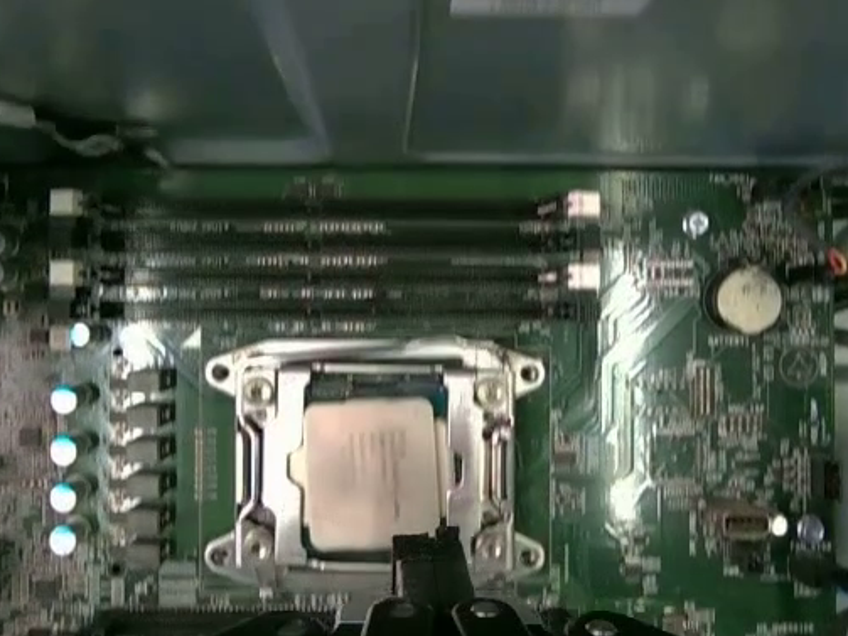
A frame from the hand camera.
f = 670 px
The picture puts the cpu cover at a depth of 0.198 meters.
The estimated depth of the coin battery from the camera is 0.201 meters.
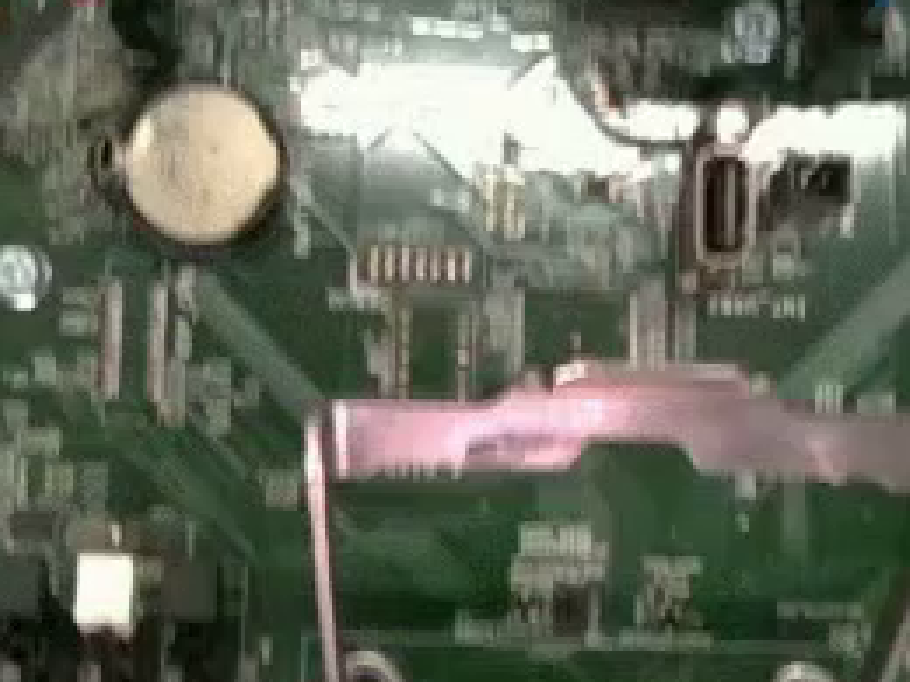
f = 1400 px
The picture puts the coin battery at a depth of 0.197 meters.
